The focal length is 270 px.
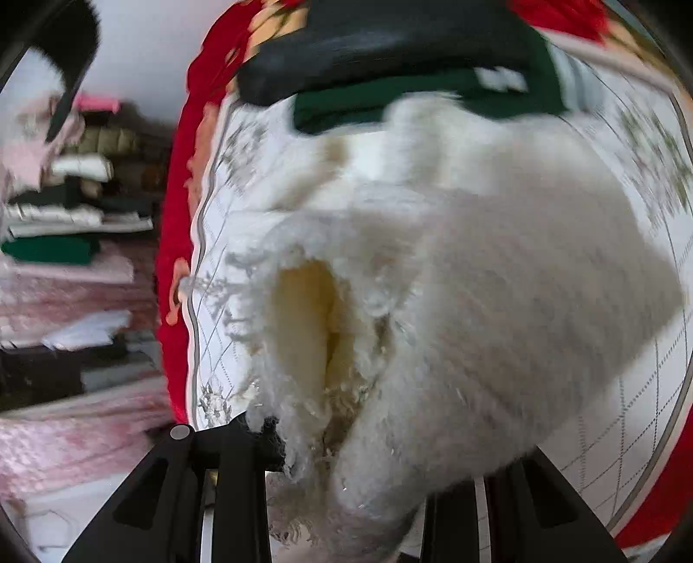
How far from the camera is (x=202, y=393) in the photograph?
51.5cm

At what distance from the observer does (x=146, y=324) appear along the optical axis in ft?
4.48

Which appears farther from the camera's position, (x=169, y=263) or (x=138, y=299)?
(x=138, y=299)

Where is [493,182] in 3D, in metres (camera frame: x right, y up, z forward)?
(0.113, 0.089, 0.174)

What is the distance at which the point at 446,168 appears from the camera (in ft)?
0.63

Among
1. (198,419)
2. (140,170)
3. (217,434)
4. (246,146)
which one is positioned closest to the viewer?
(217,434)

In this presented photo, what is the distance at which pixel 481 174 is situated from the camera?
177mm

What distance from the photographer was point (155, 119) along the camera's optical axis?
0.97m

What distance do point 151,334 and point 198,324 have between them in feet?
4.57

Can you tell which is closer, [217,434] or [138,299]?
[217,434]

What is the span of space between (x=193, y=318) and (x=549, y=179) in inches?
24.99

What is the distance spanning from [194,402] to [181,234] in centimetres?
42.0

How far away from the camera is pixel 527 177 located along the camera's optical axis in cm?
16.5

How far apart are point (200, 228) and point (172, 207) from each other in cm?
20.0

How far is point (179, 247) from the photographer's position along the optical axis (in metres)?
0.55

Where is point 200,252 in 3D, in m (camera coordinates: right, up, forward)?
(-0.306, 0.087, 0.477)

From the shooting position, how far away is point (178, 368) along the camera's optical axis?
1.932 ft
